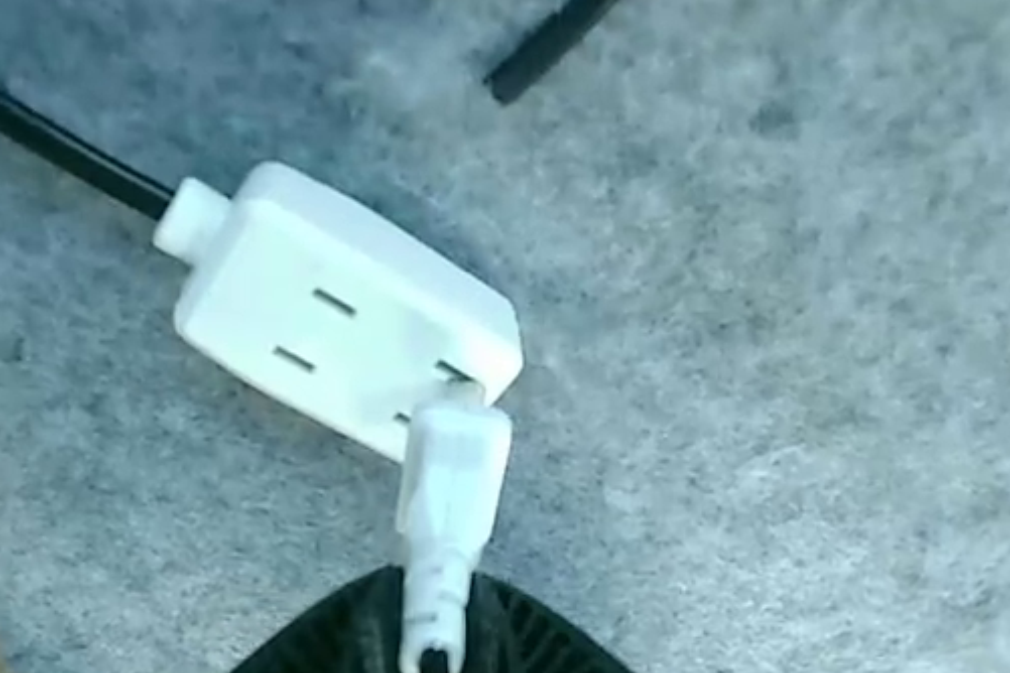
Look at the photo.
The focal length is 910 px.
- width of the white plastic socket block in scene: 3.5 centimeters
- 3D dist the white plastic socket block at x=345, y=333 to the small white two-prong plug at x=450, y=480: 3.4 centimeters
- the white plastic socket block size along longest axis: 5.2 centimeters
